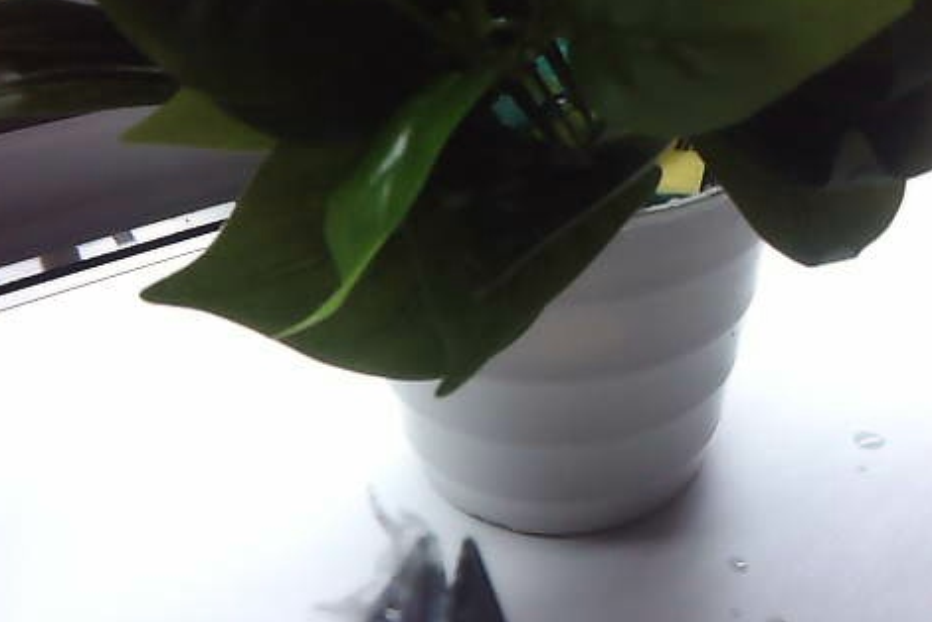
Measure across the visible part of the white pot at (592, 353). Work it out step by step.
True size ≈ 12.8 cm
Edge pixels: (452, 501), (755, 284)
Size in pixels = √((755 − 452)² + (501 − 284)²) = 373 px
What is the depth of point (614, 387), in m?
0.267
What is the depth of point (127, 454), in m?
0.358
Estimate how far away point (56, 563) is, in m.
0.310
